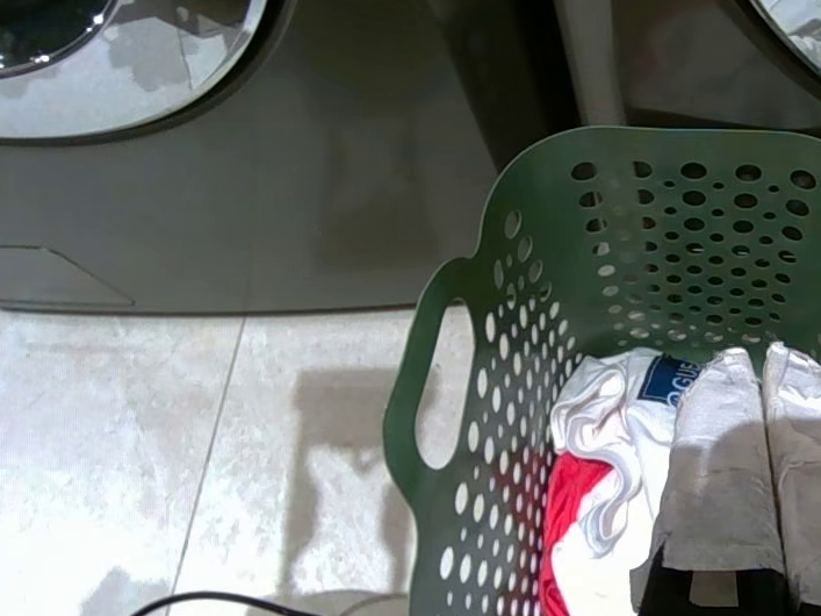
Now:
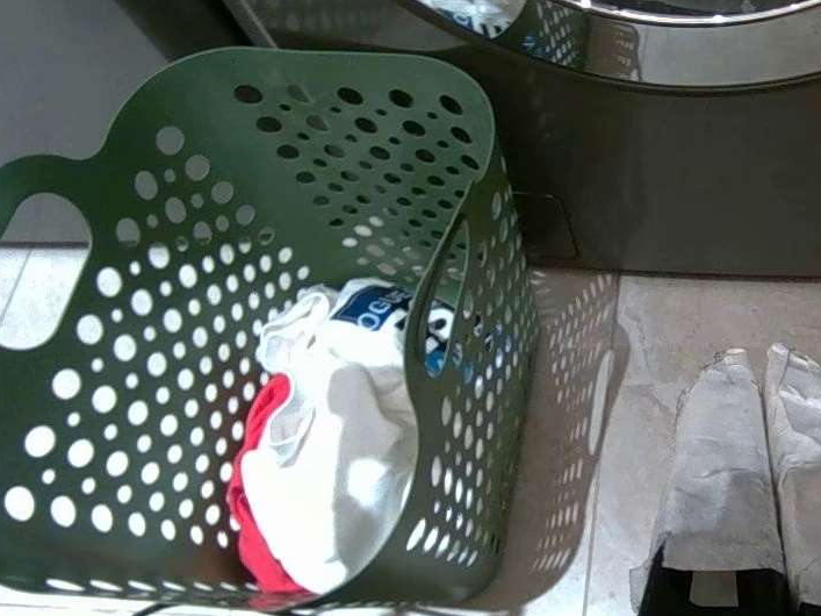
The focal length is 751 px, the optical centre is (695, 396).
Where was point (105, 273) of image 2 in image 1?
[481, 375]
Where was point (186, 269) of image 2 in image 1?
[516, 357]
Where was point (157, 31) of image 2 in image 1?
[485, 108]
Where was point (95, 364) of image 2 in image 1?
[472, 470]
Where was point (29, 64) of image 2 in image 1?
[343, 145]
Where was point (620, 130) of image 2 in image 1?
out of view
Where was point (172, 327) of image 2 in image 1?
[507, 419]
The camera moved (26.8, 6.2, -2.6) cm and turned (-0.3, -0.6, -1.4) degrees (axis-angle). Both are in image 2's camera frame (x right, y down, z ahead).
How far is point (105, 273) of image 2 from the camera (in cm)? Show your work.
Match in image 1: (481, 375)
Lens distortion: small
Without the rotation = (481, 375) rotated by (0.3, 0.6, 1.4) degrees = (490, 366)
Disparity in x = 490 - 105 = 385 px
Pixels from centre = 490 - 695 = -205 px
Depth = (focal length · move right - pixels from centre · move ahead) / disparity = (751 · 26.8 - (-205) · (-2.6)) / 385 = (20126.8 - 533) / 385 = 19593.8 / 385 = 50.9 cm
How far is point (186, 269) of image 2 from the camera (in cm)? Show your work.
Match in image 1: (516, 357)
Lens distortion: small
Without the rotation = (516, 357) rotated by (0.3, 0.6, 1.4) degrees = (525, 349)
Disparity in x = 525 - 186 = 339 px
Pixels from centre = 525 - 695 = -170 px
Depth = (focal length · move right - pixels from centre · move ahead) / disparity = (751 · 26.8 - (-170) · (-2.6)) / 339 = (20126.8 - 442) / 339 = 19684.8 / 339 = 58.1 cm
